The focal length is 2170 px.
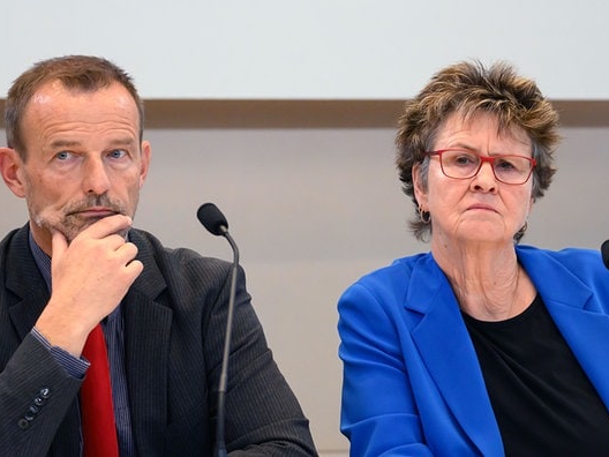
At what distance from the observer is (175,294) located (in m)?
4.45

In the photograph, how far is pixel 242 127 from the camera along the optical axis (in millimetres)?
7328

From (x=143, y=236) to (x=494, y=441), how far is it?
3.08 ft

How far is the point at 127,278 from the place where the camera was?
4070 millimetres

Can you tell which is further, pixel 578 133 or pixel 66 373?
pixel 578 133

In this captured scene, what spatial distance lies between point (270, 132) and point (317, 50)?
2.30 feet

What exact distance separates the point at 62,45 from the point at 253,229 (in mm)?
1230

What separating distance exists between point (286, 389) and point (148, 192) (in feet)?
9.89

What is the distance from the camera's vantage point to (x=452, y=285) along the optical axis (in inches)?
197

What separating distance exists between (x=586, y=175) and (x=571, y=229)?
20 cm

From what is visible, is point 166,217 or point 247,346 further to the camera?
point 166,217

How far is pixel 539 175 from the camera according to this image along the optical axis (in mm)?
5013

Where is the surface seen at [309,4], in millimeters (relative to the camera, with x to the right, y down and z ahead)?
(16, -692, 6711)

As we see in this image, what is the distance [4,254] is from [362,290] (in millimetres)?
786

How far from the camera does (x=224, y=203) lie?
7.37 metres

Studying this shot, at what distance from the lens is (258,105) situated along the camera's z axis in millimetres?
7008

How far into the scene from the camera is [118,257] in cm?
407

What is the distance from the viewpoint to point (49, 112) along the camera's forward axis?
4.23 meters

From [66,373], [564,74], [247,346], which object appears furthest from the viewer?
[564,74]

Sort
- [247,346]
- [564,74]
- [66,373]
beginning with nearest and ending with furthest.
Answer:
[66,373] < [247,346] < [564,74]

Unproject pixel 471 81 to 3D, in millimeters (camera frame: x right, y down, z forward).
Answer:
(384, -339, 5012)

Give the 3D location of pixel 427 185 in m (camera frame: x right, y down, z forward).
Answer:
(0.28, -0.10, 4.97)

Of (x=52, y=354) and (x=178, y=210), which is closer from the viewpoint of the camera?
(x=52, y=354)
